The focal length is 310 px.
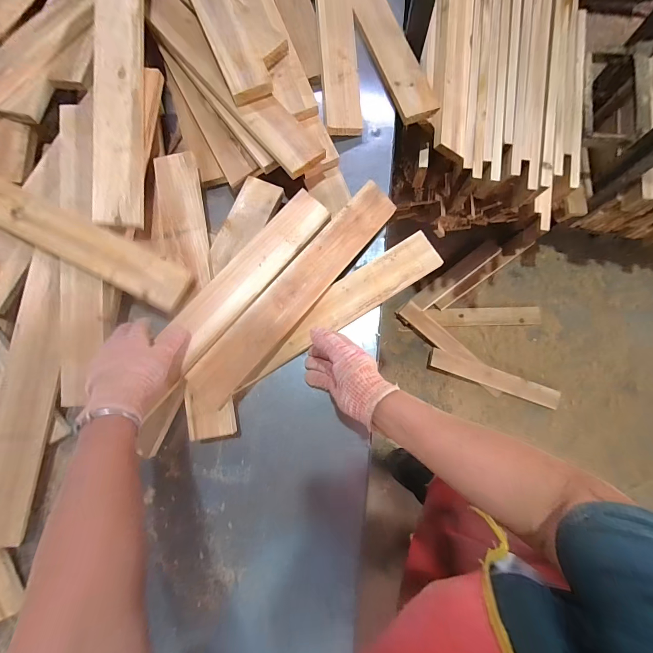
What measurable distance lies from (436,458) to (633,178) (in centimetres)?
108.9

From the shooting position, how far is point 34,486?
0.492 m

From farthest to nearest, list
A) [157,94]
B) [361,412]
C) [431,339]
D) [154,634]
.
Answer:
[431,339] → [157,94] → [154,634] → [361,412]

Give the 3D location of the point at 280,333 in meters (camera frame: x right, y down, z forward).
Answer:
(-0.072, 0.012, 0.480)

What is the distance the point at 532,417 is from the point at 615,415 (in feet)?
1.100

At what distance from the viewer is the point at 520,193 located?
668mm

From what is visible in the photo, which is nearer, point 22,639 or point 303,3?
point 22,639

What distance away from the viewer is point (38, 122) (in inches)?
21.08

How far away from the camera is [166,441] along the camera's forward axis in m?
0.516

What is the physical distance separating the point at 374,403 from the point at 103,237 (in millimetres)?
484

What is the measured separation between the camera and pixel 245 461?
1.664ft

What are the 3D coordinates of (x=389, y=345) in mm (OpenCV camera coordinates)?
(262, 77, 1265)

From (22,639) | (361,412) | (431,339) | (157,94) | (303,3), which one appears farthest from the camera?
(431,339)

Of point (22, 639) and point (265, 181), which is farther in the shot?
point (265, 181)

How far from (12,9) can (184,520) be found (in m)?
0.945

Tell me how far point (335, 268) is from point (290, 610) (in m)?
0.540

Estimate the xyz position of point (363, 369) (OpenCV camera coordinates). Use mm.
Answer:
(47, 54, 388)

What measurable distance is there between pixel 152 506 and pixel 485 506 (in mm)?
499

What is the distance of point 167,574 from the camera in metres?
0.488

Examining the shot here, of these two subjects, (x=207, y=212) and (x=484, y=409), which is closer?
(x=207, y=212)

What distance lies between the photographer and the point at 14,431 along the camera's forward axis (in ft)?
1.566

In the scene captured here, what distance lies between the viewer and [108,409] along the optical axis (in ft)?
1.128

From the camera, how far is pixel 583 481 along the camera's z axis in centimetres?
26.9
